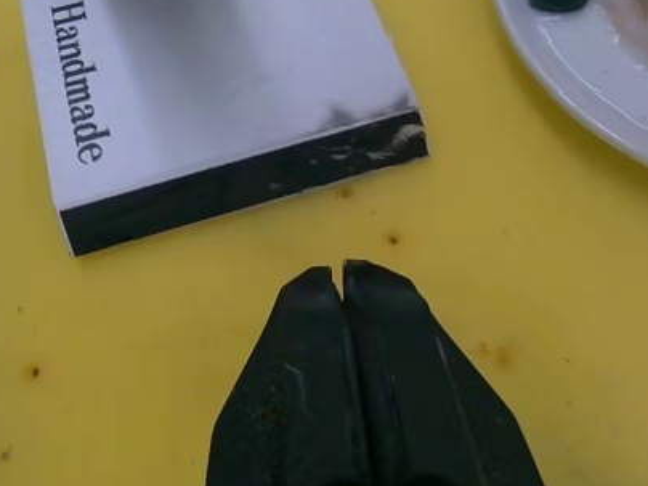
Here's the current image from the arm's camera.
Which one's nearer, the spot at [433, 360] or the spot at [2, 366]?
spot at [433, 360]
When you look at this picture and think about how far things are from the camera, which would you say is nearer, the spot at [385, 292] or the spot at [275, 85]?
spot at [385, 292]
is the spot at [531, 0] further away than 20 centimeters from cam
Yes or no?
No.
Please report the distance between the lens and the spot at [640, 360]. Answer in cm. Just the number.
12.9
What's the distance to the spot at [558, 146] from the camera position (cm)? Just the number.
14.7
